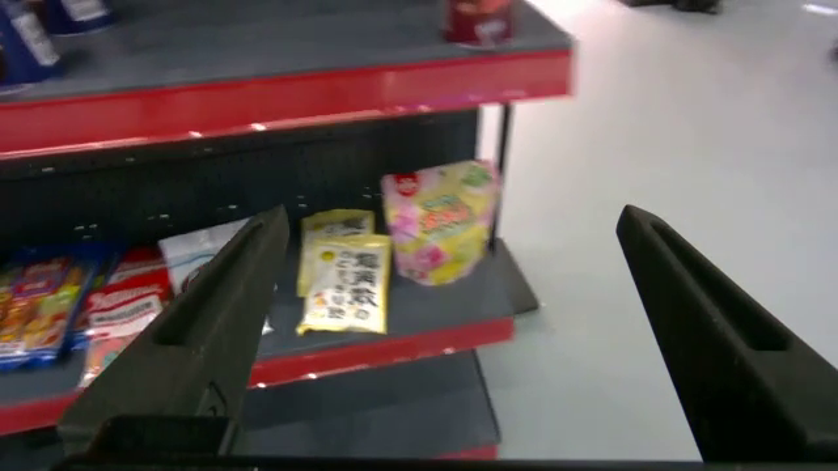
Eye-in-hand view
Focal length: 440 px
Does the yellow-green bag at (443, 220) measure wider than 11 centimetres across?
Yes

